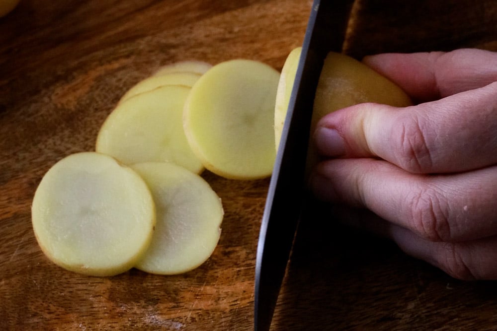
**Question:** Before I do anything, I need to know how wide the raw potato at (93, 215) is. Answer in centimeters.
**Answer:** About 4.4 centimeters

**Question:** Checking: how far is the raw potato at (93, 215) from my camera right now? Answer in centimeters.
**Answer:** About 26.2 centimeters

